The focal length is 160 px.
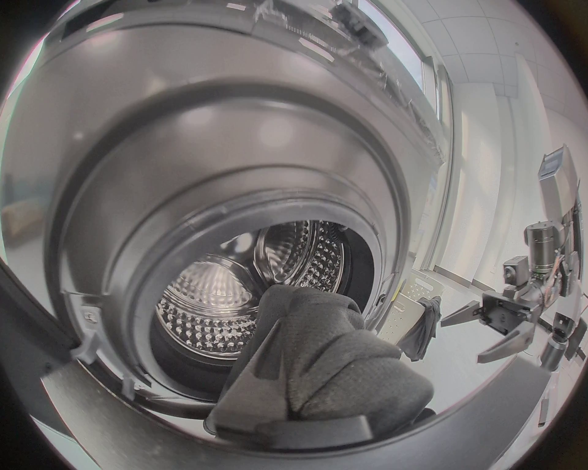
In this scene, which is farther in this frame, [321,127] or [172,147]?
[321,127]

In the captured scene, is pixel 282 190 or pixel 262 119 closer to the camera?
pixel 262 119

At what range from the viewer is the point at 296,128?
0.094 meters

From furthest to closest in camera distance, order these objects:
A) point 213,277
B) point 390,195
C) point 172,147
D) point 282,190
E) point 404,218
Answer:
point 213,277 → point 404,218 → point 390,195 → point 282,190 → point 172,147

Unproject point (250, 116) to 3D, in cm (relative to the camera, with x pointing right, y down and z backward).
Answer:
(-2.5, -6.9, -7.8)

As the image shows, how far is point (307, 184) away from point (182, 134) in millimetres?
86

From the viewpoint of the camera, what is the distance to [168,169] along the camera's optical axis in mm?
68

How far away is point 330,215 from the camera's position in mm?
129

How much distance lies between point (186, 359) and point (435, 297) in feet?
2.937

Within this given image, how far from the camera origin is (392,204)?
17.7 centimetres

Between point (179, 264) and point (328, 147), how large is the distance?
0.430 ft

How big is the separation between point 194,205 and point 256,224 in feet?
0.128

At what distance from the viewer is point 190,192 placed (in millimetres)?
79

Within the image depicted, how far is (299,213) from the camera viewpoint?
11.4 cm

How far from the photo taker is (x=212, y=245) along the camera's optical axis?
9.1 centimetres

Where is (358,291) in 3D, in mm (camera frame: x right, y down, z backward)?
(108, 95, -247)

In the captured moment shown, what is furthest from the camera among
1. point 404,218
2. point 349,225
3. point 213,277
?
point 213,277

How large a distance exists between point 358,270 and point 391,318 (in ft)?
1.655

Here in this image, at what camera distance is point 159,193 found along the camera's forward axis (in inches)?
2.75

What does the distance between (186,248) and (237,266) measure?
35.9cm

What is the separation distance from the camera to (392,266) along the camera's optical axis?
0.789ft

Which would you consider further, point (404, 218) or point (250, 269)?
point (250, 269)

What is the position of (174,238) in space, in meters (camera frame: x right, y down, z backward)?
(-0.070, 0.002, -0.080)
